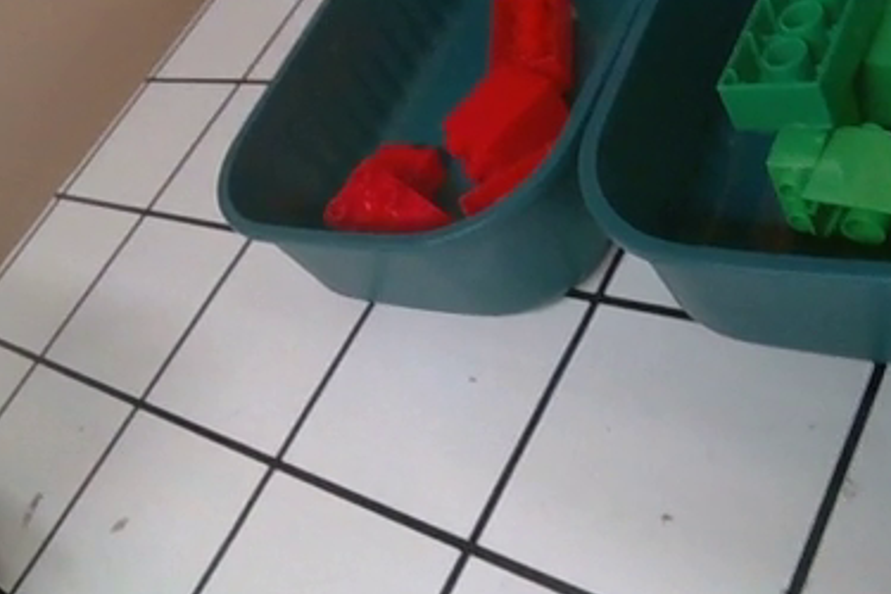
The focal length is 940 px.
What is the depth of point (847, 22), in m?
0.276
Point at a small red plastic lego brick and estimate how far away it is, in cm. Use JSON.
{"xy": [528, 8], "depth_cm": 41.8}
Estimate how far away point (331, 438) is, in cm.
36.5
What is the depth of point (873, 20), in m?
0.291
